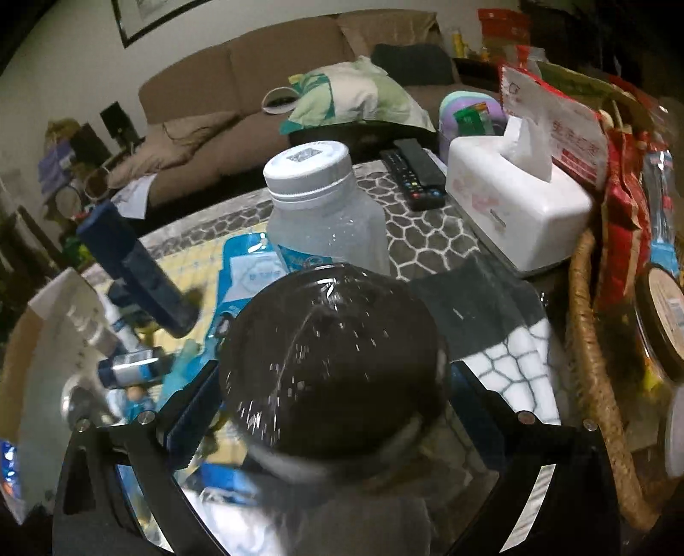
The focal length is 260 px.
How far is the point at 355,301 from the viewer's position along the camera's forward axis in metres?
0.085

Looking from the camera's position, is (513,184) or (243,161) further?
(243,161)

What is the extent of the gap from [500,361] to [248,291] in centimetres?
23.2

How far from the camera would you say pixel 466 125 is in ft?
0.994

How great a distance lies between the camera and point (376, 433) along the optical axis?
0.061 metres

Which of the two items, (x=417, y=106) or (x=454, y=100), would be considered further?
(x=417, y=106)

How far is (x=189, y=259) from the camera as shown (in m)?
0.349

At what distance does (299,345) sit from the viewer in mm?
77

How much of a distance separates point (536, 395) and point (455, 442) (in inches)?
2.93

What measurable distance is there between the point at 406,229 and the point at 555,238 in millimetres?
173

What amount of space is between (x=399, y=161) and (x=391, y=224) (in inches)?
5.65

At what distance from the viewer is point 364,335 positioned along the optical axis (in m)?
0.076

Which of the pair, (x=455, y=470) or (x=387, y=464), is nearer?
(x=387, y=464)

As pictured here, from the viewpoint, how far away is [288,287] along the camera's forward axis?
0.093 metres

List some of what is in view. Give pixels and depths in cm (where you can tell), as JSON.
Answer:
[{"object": "tissue box", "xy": [513, 205], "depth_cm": 18.7}, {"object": "clear white-capped bottle", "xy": [324, 205]}, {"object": "dark-lidded cup", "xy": [334, 367], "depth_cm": 7.1}]

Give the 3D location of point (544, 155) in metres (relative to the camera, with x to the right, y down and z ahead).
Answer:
(0.206, -0.128, 0.173)

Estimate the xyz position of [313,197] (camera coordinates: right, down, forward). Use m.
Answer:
(-0.009, -0.035, 0.101)

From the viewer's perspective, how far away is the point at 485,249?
24.8 centimetres
